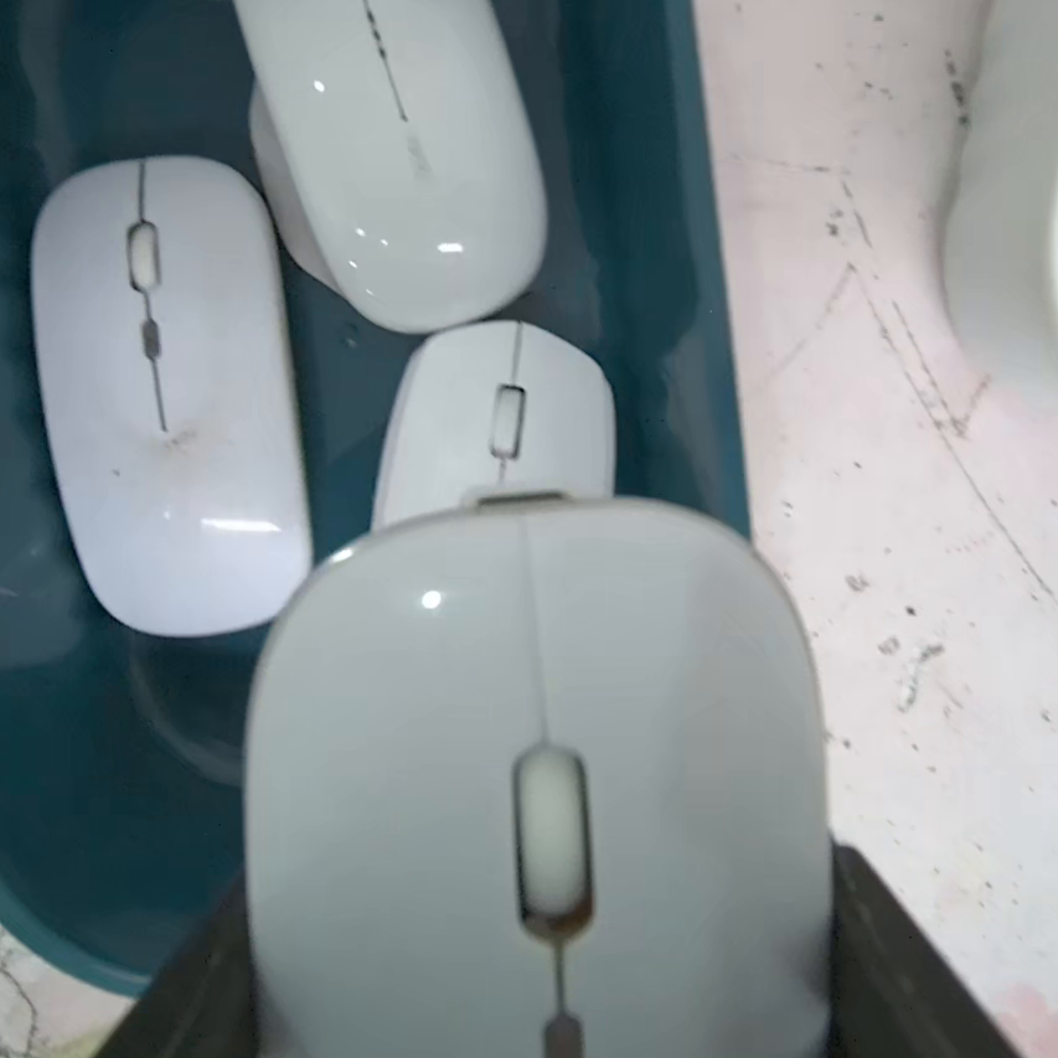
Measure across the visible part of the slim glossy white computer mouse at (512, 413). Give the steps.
Real size: about 5.6 cm
Edge pixels: (387, 431), (613, 400)
Apparent size = sqrt((613 - 387)^2 + (431 - 400)^2) = 228 px
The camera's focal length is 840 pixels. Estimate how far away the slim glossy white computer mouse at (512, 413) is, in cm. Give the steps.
Distance from the camera = focal length * real size / apparent size = 840 * 5.6 / 228 = 20.6 cm
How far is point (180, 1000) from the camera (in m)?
0.07
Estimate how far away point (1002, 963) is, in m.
0.26
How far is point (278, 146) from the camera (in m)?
0.20
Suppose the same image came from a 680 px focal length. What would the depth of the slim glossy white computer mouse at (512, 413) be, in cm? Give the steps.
Distance from the camera = focal length * real size / apparent size = 680 * 5.6 / 228 = 16.7 cm
